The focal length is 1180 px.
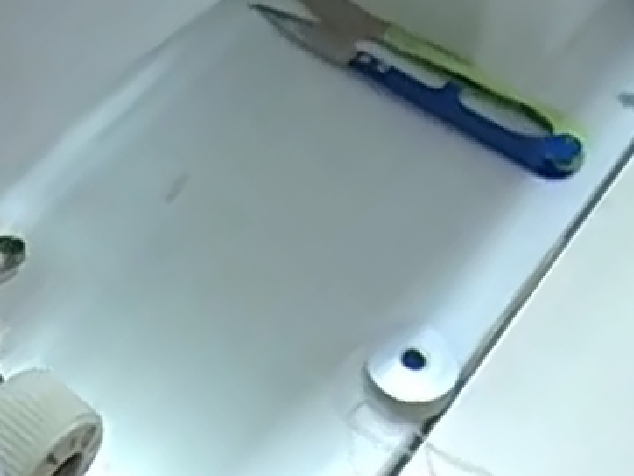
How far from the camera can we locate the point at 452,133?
1.208 ft

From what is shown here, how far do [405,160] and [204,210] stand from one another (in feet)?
0.209

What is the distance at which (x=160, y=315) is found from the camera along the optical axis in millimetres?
322

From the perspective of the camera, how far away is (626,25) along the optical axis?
1.316 ft

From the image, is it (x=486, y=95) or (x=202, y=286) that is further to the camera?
(x=486, y=95)

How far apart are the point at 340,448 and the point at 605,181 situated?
12.9 cm

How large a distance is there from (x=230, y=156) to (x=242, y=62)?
0.144 feet

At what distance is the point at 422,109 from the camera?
37.3cm

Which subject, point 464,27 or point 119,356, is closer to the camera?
point 119,356

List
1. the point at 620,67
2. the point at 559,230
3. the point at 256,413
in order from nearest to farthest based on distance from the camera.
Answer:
the point at 256,413
the point at 559,230
the point at 620,67

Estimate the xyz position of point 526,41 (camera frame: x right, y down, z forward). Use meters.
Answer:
(0.067, -0.063, 0.373)

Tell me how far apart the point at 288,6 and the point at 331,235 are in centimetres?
10.0

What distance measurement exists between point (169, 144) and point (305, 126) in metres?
0.043

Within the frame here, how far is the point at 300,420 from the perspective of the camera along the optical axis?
1.022 feet

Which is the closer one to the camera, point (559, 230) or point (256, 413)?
point (256, 413)

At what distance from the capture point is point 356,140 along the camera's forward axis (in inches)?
14.34

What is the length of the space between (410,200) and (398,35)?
2.78 inches

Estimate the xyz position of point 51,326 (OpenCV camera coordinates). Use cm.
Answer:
(-7.0, 2.3, 31.3)

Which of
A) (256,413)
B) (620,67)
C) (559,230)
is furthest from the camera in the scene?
(620,67)

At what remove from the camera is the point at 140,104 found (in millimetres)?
368

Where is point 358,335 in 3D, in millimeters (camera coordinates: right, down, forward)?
(11, 27, 323)

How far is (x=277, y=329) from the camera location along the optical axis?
32.5 cm

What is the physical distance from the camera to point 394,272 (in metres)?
0.339
